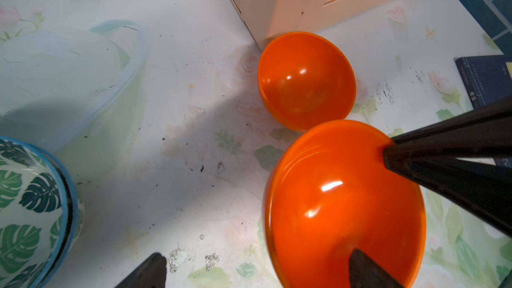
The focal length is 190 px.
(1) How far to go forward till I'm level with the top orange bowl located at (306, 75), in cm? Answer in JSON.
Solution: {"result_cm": 19.6}
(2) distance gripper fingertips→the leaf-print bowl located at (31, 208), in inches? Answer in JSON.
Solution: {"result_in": 8.7}
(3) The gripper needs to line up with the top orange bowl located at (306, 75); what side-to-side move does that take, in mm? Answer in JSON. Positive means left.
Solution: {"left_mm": -63}
